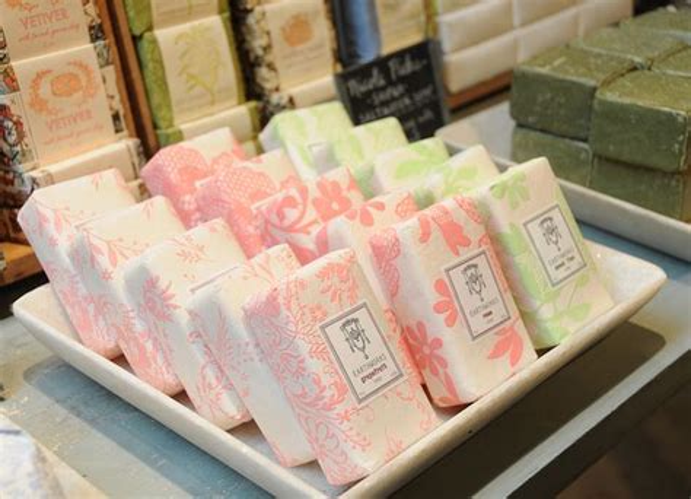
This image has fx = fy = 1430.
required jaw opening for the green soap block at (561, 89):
73 mm
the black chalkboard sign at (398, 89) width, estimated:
68 mm
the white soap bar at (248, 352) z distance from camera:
626 mm
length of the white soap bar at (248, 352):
88 mm
